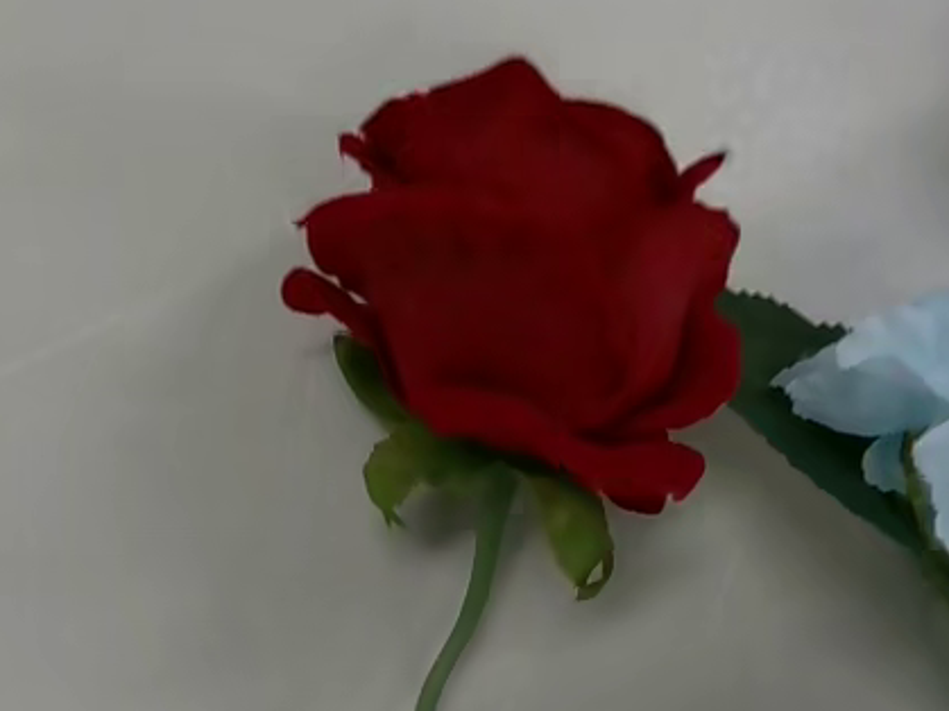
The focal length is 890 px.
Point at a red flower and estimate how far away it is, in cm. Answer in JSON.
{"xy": [506, 259], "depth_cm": 14.3}
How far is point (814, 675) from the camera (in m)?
0.223
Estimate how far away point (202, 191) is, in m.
0.187
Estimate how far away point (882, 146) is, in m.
0.242
